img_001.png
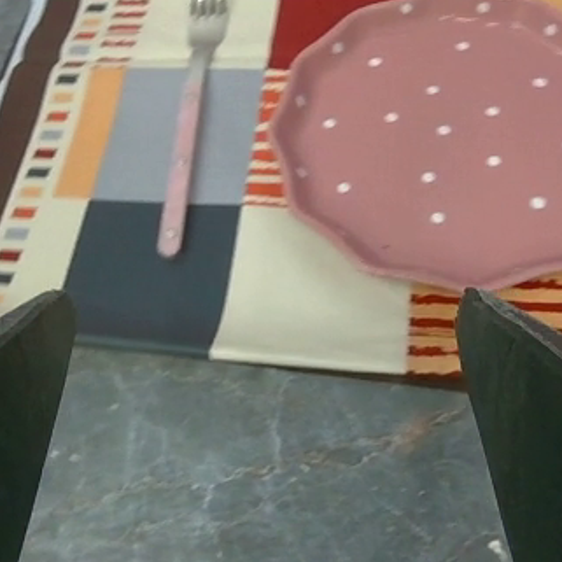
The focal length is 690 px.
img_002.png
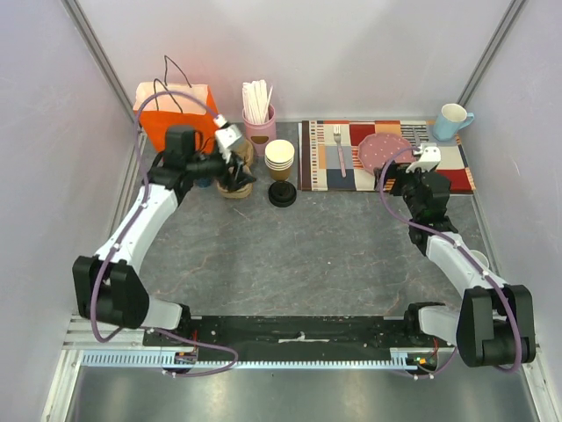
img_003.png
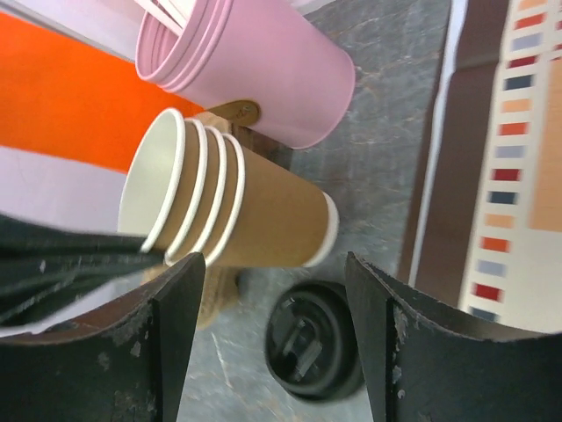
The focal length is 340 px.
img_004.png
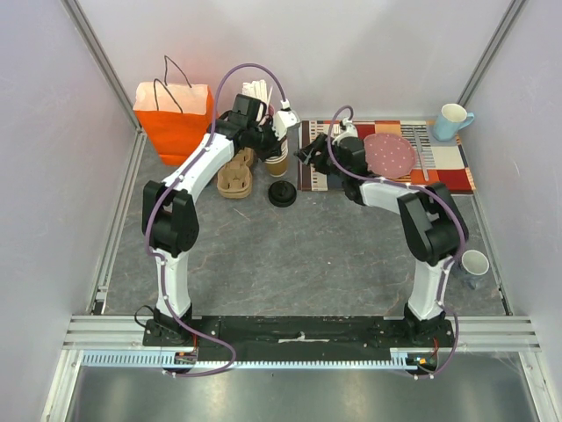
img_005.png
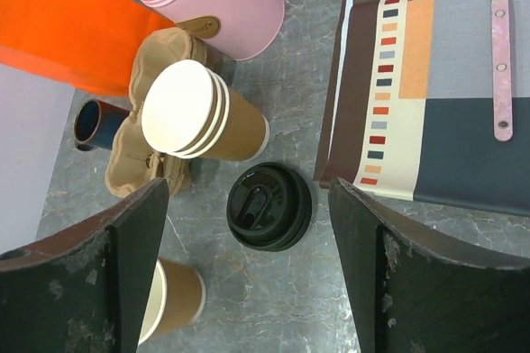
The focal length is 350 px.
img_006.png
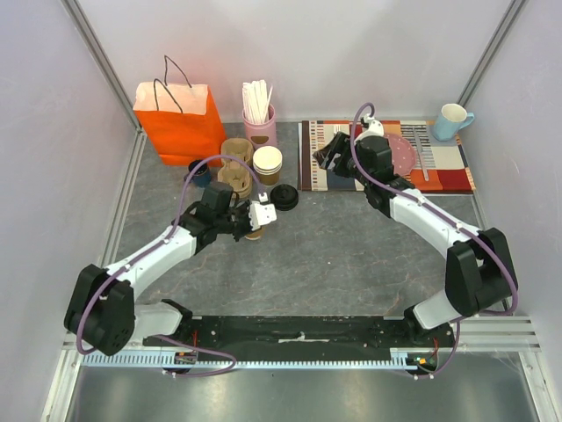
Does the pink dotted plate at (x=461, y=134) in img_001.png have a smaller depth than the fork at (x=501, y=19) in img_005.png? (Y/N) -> N.
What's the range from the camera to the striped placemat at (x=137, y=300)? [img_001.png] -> ~357 millimeters.
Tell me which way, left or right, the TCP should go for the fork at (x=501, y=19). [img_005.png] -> Right.
